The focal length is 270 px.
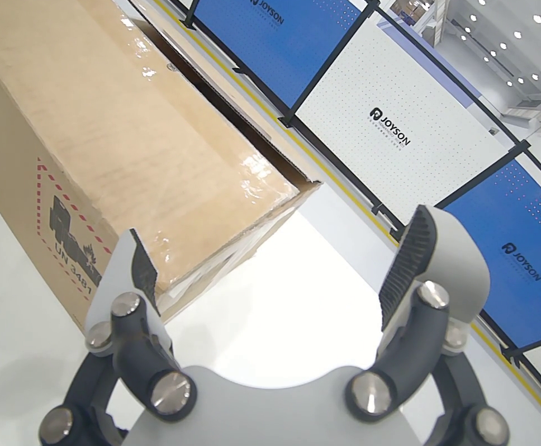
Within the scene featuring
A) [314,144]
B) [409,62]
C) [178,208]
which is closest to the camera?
[178,208]

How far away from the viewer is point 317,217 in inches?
72.88

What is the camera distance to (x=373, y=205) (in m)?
2.50

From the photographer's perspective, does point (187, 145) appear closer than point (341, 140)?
Yes

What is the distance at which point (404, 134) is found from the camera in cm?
213.0

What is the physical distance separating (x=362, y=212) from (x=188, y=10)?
103.03 inches

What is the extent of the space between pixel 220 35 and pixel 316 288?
286.7 cm

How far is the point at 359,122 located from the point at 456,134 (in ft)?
2.53

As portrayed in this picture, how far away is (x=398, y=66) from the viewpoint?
6.387ft

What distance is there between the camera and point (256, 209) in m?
0.20

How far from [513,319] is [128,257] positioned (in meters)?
3.01

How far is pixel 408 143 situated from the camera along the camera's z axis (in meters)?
2.14

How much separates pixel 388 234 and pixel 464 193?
0.69m

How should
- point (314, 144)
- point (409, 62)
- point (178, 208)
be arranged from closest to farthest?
point (178, 208), point (409, 62), point (314, 144)

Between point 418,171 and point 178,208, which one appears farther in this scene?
point 418,171

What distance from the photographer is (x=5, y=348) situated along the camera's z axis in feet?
0.77

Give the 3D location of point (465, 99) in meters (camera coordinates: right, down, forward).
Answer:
(1.431, -0.885, 1.807)

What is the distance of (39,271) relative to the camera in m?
0.27

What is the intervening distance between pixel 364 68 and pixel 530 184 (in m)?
1.50

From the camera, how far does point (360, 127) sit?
2.29 m

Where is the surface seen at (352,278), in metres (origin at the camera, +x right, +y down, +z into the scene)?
(0.159, 0.117, 0.534)

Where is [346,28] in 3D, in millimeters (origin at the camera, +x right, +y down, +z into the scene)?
(601, -1537, 1995)

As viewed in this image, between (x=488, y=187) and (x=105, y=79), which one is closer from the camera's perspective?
(x=105, y=79)
